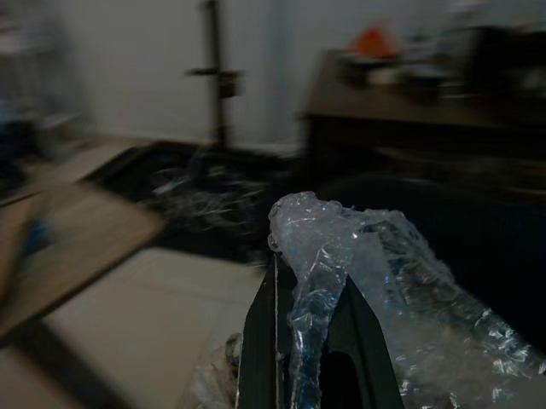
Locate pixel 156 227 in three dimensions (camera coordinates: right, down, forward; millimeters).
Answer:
(-129, 29, 386)

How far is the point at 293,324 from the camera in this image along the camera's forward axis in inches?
2.88

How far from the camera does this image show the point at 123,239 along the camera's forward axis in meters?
0.368

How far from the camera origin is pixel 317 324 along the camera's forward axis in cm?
7.3

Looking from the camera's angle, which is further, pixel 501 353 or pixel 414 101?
pixel 414 101

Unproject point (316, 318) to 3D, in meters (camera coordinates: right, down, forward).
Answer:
(0.009, 0.025, 0.074)

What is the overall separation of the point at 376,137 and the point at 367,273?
769 mm

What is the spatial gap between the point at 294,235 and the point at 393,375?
0.042 m

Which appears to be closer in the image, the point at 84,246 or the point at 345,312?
the point at 345,312

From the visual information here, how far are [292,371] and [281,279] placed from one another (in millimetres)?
22

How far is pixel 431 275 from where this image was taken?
0.121m

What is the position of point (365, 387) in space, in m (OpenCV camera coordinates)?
(0.017, 0.034, 0.063)

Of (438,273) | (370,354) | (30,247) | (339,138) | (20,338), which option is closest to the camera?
(370,354)

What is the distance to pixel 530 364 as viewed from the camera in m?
0.102

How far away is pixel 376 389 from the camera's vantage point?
63 mm

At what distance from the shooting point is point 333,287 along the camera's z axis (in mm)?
79

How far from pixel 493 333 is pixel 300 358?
80 millimetres

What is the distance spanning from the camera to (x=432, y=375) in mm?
103

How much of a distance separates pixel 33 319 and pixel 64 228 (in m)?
0.114

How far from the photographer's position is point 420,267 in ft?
0.395

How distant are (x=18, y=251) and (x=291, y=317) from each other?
34.4cm

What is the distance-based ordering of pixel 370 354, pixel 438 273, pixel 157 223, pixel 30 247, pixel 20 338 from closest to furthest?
pixel 370 354 → pixel 438 273 → pixel 20 338 → pixel 30 247 → pixel 157 223

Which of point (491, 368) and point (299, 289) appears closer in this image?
point (299, 289)
